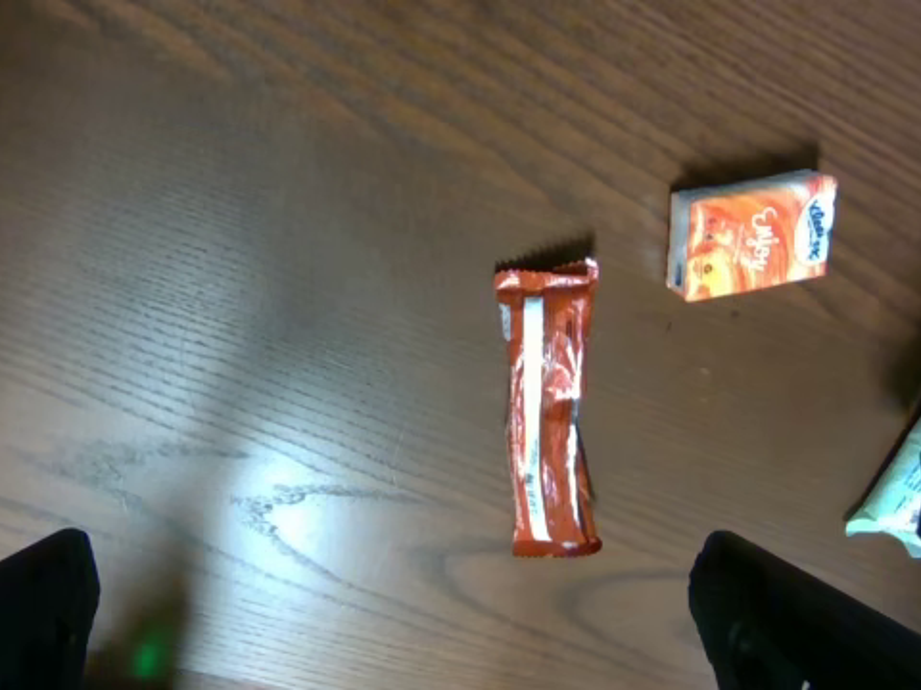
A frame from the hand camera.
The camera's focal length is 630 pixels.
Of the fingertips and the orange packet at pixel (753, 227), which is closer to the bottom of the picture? the fingertips
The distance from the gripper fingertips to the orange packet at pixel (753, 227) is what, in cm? 28.1 cm
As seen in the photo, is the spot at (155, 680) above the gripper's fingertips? no
